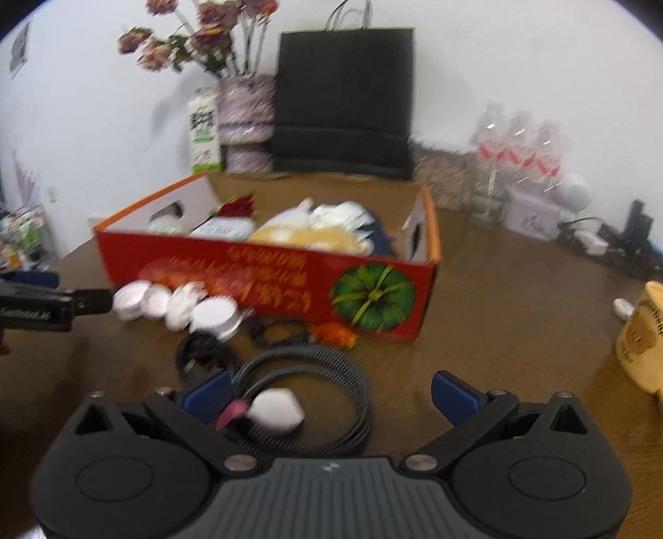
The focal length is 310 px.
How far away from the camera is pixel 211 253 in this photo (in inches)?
8.77

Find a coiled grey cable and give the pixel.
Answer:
(315,394)

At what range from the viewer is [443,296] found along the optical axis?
291mm

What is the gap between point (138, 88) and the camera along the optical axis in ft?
2.052

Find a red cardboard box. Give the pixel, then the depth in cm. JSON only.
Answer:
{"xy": [265, 274], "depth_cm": 22.3}

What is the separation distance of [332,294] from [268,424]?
0.103 m

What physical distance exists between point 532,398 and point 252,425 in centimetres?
19.5

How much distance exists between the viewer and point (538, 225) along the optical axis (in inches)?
17.45

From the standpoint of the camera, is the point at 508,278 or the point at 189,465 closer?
the point at 189,465

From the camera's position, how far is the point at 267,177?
1.346ft

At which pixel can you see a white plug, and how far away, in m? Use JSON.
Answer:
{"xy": [276, 413], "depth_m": 0.162}

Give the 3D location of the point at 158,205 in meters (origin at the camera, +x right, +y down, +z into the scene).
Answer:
(-0.223, -0.121, 0.336)

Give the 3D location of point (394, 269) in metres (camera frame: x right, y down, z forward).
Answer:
(0.040, -0.020, 0.198)

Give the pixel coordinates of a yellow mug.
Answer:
(642, 336)

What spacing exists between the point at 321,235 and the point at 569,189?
0.539 meters

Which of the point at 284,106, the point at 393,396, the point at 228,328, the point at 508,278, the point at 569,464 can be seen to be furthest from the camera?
the point at 284,106

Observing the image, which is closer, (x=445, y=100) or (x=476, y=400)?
(x=476, y=400)

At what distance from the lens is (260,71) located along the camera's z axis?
1.783 feet

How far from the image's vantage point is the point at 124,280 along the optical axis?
27.1 centimetres

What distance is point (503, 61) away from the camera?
1.306ft

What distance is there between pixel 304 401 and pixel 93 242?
1.525 ft
